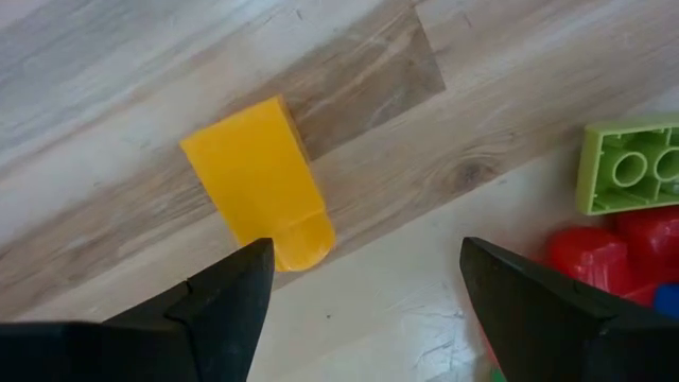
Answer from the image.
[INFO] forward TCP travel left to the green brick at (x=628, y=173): 2.8 centimetres.
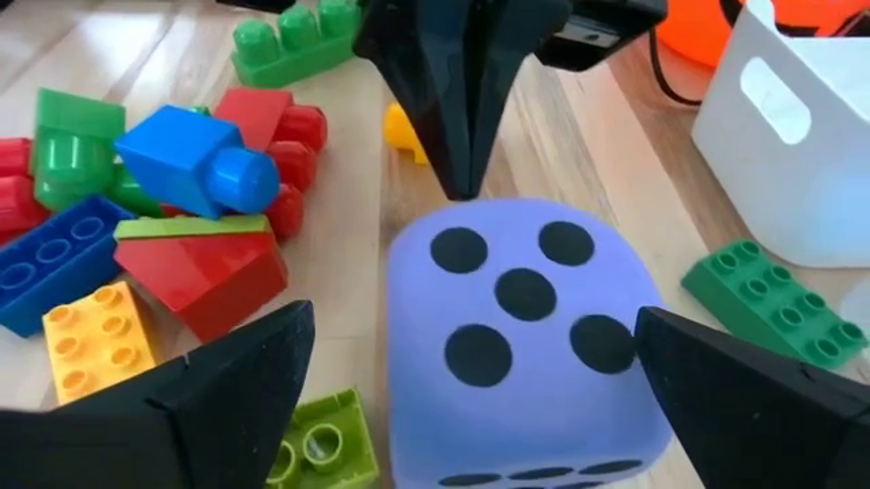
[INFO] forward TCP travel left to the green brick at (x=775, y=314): 7.0 centimetres.
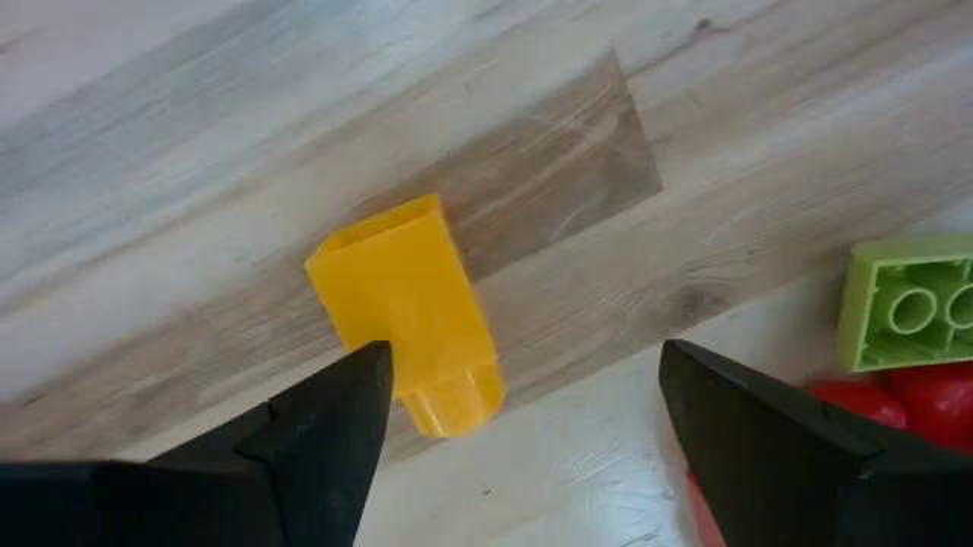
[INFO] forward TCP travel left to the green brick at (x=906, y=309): 2.9 centimetres.
